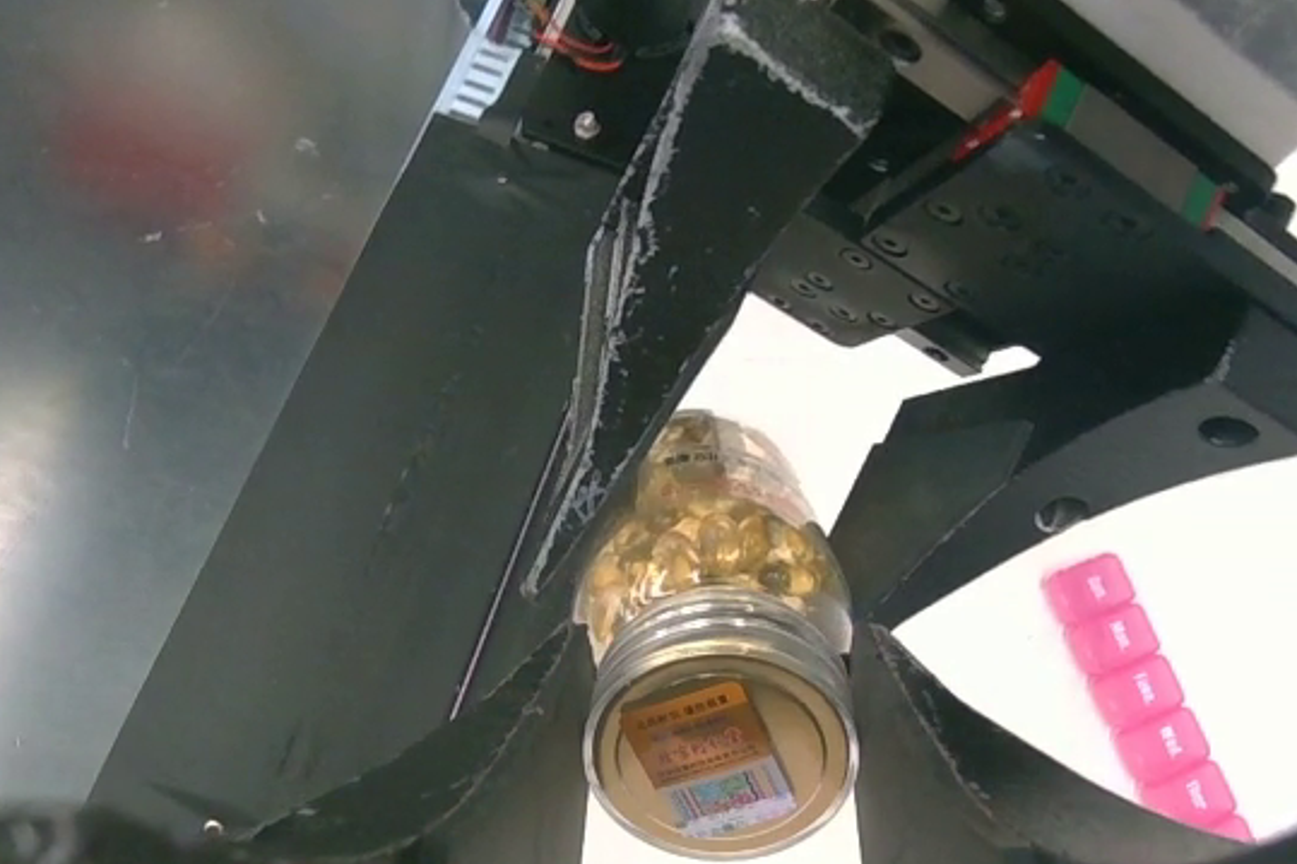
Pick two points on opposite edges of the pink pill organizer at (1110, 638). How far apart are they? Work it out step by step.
True size ≈ 4.1 cm
Opposite edges: (1110, 726), (1182, 692)
Size in the image = √((1182 − 1110)² + (726 − 692)²) = 80 px
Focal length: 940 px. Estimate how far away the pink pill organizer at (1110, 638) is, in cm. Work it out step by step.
Depth = focal length × true size ÷ size in the image = 940 × 4.1 ÷ 80 = 48.2 cm
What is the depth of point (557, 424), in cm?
47.6
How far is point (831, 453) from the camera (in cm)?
49.8
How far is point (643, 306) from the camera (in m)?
0.145
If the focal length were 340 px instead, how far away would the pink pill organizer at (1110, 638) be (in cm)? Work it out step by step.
Depth = focal length × true size ÷ size in the image = 340 × 4.1 ÷ 80 = 17.4 cm
